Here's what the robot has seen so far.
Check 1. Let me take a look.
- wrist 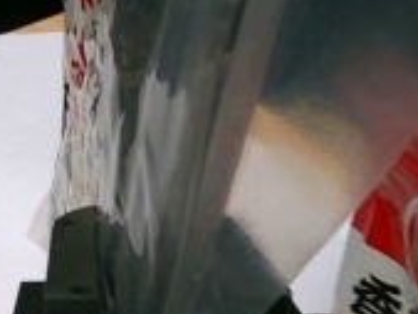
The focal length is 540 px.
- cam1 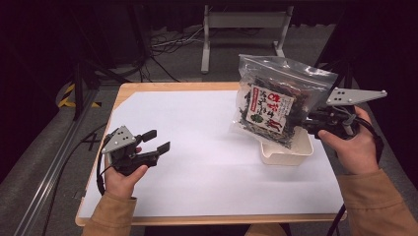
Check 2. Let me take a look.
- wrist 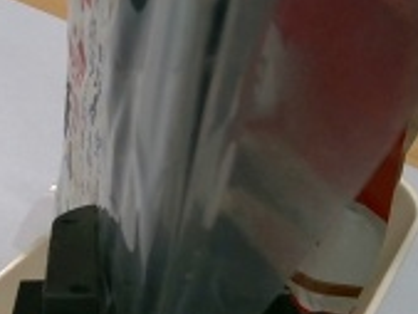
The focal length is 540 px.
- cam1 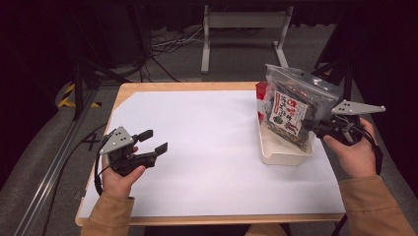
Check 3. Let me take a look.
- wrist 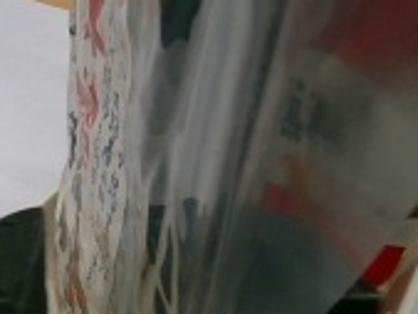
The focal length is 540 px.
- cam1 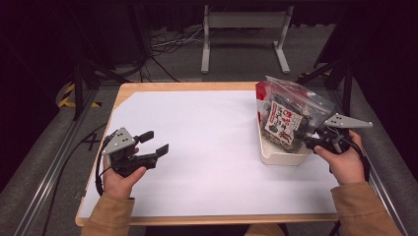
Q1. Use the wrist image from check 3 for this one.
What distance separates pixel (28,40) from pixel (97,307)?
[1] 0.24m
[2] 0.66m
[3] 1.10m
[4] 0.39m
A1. 4

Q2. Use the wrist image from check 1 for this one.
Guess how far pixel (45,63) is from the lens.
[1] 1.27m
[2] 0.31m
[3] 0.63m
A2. 3

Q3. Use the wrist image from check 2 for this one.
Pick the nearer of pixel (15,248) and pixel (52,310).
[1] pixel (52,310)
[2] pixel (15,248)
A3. 1

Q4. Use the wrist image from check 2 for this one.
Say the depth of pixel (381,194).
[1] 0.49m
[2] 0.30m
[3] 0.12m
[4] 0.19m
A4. 4

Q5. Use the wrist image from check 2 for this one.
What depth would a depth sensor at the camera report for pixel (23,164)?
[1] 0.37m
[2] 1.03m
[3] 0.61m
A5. 1

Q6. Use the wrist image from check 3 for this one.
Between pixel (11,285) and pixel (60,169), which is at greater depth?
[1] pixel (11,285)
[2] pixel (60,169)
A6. 2

